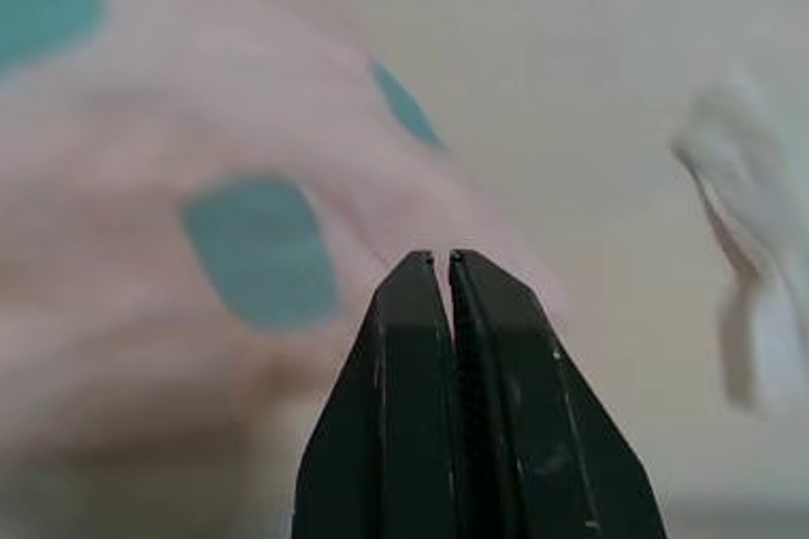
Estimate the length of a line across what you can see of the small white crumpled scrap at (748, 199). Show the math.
True size ≈ 11.9 cm
Edge pixels: (723, 87), (795, 402)
Apparent size = √((795 − 723)² + (402 − 87)²) = 323 px
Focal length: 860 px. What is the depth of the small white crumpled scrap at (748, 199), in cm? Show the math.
Distance = focal length × true size ÷ apparent size = 860 × 11.9 ÷ 323 = 31.7 cm
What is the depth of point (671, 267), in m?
0.31
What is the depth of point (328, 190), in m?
0.20
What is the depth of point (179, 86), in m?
0.20
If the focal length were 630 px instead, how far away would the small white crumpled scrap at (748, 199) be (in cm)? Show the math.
Distance = focal length × true size ÷ apparent size = 630 × 11.9 ÷ 323 = 23.2 cm
